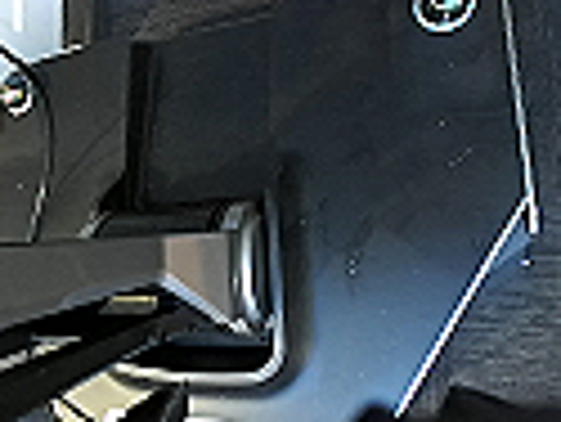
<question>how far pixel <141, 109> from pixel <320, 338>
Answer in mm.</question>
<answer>It's about 360 millimeters.</answer>
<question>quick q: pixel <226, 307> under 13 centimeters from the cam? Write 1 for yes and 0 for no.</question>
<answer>0</answer>
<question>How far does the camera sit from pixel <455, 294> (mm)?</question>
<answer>About 365 millimeters from the camera.</answer>
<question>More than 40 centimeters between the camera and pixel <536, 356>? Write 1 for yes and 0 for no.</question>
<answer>1</answer>
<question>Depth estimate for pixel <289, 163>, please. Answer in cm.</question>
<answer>Estimated at 41.8 centimeters.</answer>
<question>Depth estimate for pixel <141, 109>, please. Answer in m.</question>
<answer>Approximately 0.504 meters.</answer>
